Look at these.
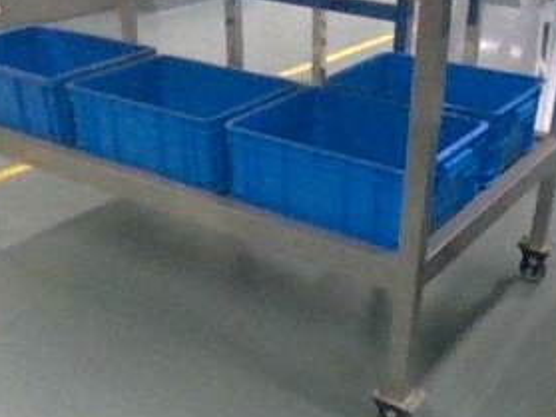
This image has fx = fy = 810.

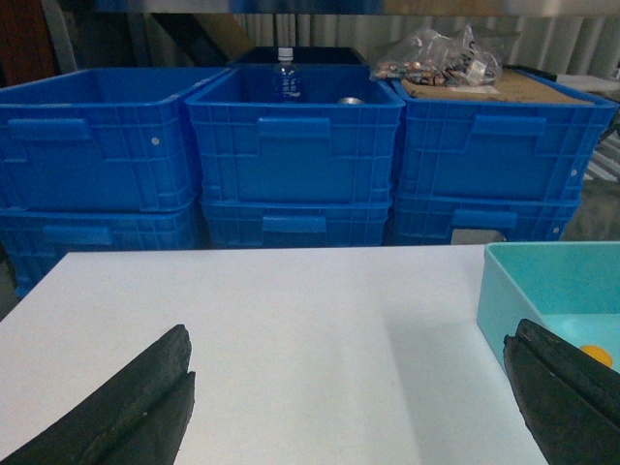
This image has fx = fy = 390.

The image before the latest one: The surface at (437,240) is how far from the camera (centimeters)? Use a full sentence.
The surface at (437,240) has a depth from the camera of 146 cm.
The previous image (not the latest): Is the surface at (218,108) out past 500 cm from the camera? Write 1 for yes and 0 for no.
0
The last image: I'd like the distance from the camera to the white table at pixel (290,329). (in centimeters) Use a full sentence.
The distance between the lens and the white table at pixel (290,329) is 46 cm.
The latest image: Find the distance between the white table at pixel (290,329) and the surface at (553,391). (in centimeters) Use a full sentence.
The Euclidean distance from the white table at pixel (290,329) to the surface at (553,391) measures 39 cm.
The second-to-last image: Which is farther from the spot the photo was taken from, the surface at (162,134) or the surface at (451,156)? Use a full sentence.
Of the surface at (162,134) and the surface at (451,156), the one with the larger depth is the surface at (162,134).
